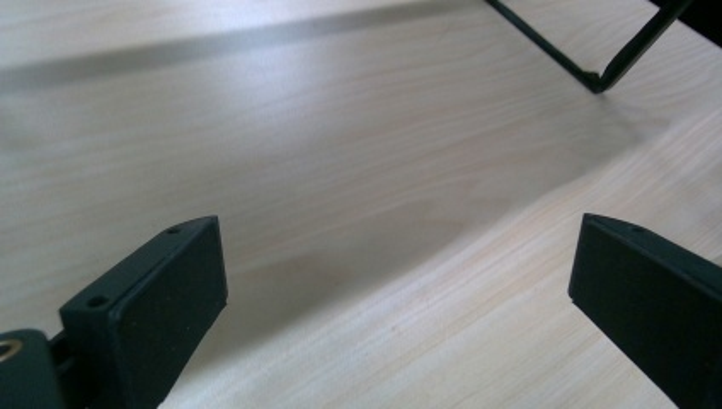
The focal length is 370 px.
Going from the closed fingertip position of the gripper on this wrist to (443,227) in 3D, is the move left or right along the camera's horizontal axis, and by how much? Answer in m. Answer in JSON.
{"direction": "right", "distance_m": 0.038}

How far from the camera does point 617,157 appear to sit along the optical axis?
0.906ft

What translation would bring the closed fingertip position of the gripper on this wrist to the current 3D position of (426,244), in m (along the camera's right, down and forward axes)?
(0.027, 0.015, 0.091)

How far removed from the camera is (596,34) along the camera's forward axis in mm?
373

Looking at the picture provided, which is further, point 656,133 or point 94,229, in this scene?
point 656,133

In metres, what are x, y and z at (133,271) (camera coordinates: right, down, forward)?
(-0.041, 0.012, 0.067)

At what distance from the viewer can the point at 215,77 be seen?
0.239 meters

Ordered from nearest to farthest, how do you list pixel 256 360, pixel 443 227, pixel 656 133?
pixel 256 360 < pixel 443 227 < pixel 656 133

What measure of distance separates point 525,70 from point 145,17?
297 mm

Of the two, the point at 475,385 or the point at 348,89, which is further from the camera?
the point at 348,89

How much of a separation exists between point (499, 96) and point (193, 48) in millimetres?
227

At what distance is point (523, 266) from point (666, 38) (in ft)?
1.230

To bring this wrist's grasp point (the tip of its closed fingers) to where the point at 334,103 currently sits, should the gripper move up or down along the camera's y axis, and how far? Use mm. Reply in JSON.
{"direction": "up", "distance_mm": 76}

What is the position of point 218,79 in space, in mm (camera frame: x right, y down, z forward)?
(-93, -82, 239)

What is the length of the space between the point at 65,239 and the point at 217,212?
0.067 metres

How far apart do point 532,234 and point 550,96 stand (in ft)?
0.466

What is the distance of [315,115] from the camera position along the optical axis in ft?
0.786

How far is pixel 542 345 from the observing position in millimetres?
187

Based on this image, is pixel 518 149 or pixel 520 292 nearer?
pixel 520 292

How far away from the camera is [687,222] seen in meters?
0.254

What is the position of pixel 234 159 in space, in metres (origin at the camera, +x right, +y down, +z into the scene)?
(-0.072, -0.026, 0.210)

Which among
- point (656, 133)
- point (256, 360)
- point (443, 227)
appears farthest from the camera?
point (656, 133)

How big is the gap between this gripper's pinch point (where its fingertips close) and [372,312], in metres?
0.080

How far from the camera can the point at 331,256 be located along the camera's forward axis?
0.625ft

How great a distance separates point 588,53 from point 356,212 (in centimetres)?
30.0

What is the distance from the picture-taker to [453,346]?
0.179 metres

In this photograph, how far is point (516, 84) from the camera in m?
0.300
